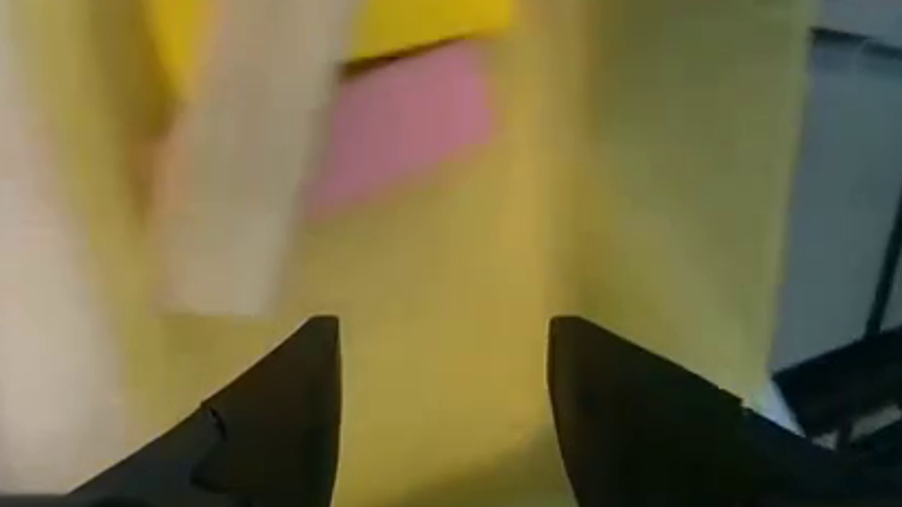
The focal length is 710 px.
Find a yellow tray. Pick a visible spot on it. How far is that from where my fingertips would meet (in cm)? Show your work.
Where the fingertips would meet: pixel (440, 353), depth ≈ 11.0 cm
Yellow tray: pixel (610, 219), depth ≈ 18.7 cm
Forward = object depth - fingertip depth = 18.7 - 11.0 = 7.7 cm
Right of the fingertips ≈ 5.2 cm
Down from the fingertips ≈ -2.2 cm
Distance = √(forward² + right² + down²) = √(7.7² + 5.2² + (-2.2)²) = 9.5 cm
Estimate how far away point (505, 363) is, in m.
0.213
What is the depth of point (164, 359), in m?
0.169
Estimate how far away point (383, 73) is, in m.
0.153
